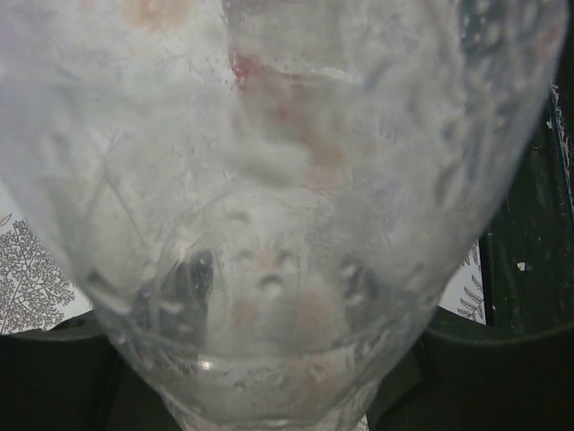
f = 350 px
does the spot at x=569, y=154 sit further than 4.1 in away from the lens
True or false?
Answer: true
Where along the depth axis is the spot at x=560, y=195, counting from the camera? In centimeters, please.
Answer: around 24.7 cm
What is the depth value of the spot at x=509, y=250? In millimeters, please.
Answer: around 236 mm
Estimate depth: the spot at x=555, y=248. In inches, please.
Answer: around 9.3 in
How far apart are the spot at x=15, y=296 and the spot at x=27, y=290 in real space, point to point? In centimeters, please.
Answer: around 0.7 cm
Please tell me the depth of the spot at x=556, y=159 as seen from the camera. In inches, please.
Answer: around 10.0 in
